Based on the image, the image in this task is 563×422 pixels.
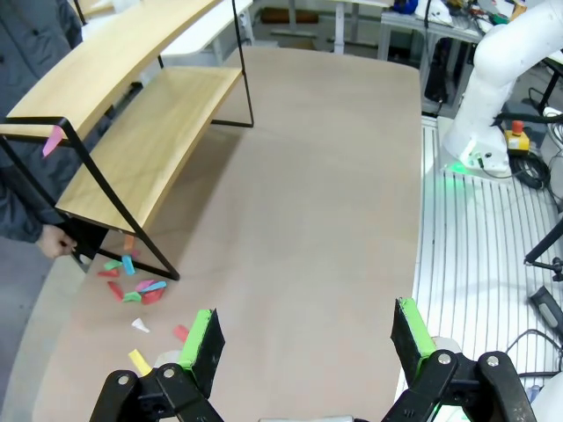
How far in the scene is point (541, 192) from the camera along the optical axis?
2.492ft

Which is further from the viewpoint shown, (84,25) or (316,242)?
(84,25)

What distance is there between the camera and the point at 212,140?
2.370 ft

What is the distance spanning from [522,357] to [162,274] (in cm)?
77.7

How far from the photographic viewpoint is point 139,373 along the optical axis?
44.2cm

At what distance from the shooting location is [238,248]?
1.844 ft

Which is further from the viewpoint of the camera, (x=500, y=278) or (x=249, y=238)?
(x=500, y=278)

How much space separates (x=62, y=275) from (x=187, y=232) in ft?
4.494

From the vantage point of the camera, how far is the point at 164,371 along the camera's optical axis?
0.092m

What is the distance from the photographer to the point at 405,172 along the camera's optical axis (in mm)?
637

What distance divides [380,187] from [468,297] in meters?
0.325

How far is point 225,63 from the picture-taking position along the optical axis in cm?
92.1

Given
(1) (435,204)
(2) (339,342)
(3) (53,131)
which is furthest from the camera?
(1) (435,204)

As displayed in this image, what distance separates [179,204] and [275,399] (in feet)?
1.348

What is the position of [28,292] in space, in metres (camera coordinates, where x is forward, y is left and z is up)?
(1.378, 1.476, -0.436)

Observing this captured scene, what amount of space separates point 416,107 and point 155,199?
676 millimetres

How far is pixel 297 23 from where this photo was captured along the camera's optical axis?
9.737 ft

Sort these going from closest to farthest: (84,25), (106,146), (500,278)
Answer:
1. (106,146)
2. (500,278)
3. (84,25)

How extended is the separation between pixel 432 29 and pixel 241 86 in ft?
4.358

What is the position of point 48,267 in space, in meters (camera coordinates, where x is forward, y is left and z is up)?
(1.460, 1.351, -0.293)

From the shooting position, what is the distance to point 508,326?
568 millimetres

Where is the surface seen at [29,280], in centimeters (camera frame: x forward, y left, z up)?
(141.8, 149.8, -37.7)

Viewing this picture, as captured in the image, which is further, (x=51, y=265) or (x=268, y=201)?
(x=51, y=265)
